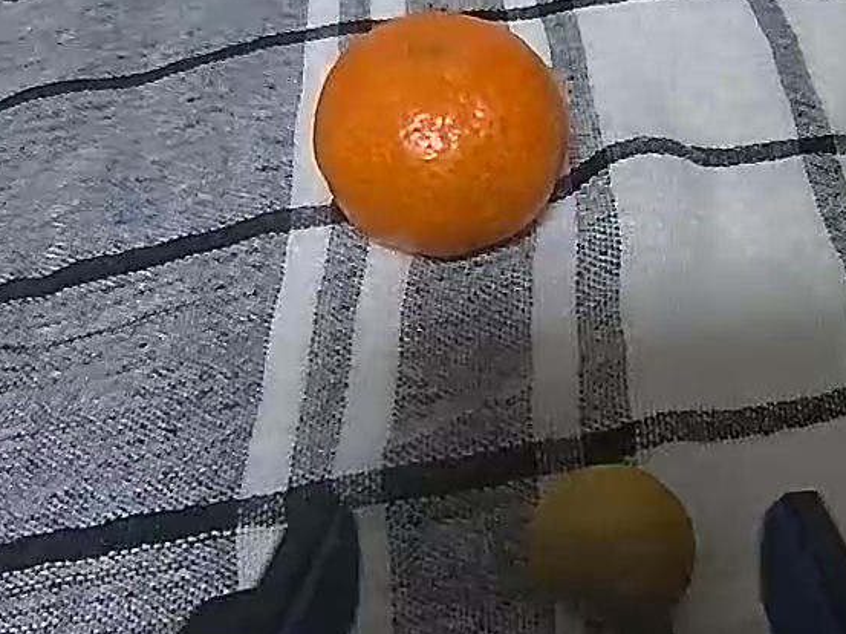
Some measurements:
Going sideways from the right border of the picture to the small tan fruit at (611,552), would the path cross the orange mandarin at (444,132)'s horizontal position?
Answer:
no
Which of the orange mandarin at (444,132) or the small tan fruit at (611,552) sits with a smaller gap to the image's lower border?
Answer:
the small tan fruit
If a robot used the small tan fruit at (611,552)'s position as its estimate of where the orange mandarin at (444,132) is, which way would that estimate be off in the image, right or left?
Answer:
right
If a loop walks image rows from top to bottom, which of the orange mandarin at (444,132) or the small tan fruit at (611,552) does it hit last?
Answer:
the small tan fruit
Which word should go in the gap of 'in real life, the orange mandarin at (444,132) is ___ than the small tan fruit at (611,552)', bigger or smaller?
Answer:
bigger
